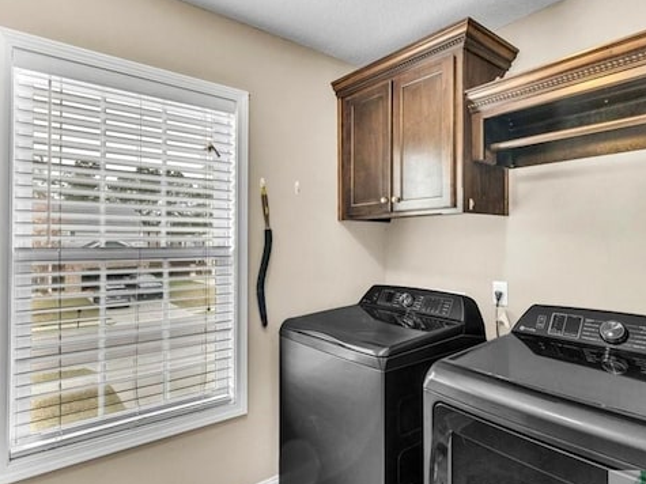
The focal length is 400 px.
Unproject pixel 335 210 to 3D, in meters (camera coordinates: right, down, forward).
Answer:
(0.07, -0.19, 2.34)

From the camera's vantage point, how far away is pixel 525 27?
1.91 m

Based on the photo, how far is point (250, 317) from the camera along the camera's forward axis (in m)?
2.01

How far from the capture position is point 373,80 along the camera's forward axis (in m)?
2.09

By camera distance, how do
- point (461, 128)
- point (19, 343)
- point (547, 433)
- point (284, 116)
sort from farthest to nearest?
1. point (284, 116)
2. point (461, 128)
3. point (19, 343)
4. point (547, 433)

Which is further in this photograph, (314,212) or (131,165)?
(314,212)

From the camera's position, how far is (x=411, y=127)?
6.29 ft

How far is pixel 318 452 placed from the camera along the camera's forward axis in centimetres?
178

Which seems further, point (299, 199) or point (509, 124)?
point (299, 199)

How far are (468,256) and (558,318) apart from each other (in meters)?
0.55

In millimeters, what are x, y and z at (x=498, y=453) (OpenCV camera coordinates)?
(490, 592, 1141)

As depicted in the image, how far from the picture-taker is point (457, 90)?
5.64 ft

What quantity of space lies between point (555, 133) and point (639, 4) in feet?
2.10

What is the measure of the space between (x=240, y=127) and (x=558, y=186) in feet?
4.86

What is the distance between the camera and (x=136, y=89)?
1654 mm

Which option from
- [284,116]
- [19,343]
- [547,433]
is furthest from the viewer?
[284,116]

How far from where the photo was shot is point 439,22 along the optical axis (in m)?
1.96

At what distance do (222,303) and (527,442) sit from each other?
136 centimetres

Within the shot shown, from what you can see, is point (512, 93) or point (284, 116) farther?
point (284, 116)

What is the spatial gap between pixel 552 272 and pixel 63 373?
2.06 m

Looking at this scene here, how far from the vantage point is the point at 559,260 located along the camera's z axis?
5.81 ft

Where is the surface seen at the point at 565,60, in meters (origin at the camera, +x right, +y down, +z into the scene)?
(0.85, -0.64, 1.42)

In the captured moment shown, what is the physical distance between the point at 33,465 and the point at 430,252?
6.65 ft
